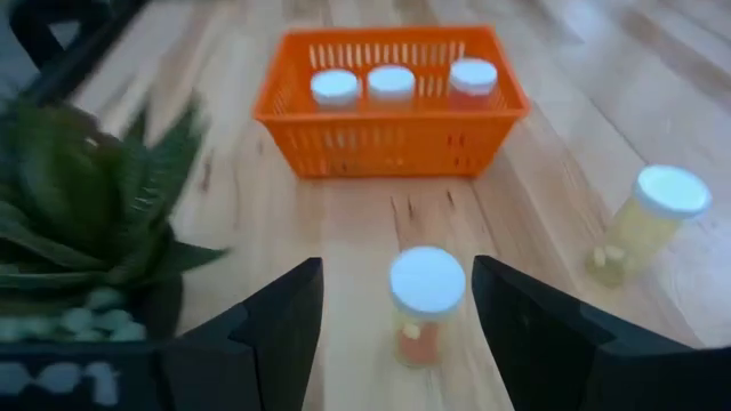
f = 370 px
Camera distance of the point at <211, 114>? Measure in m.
That's 0.306 m.
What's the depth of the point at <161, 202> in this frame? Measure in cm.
It's 12.8 cm away.
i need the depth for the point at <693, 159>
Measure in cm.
I'd estimate 24.9 cm.
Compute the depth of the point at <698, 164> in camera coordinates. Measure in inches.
Maybe 9.7 in.
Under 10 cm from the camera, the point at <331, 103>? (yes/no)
no
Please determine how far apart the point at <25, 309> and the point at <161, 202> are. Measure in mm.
Around 49 mm, point to point.
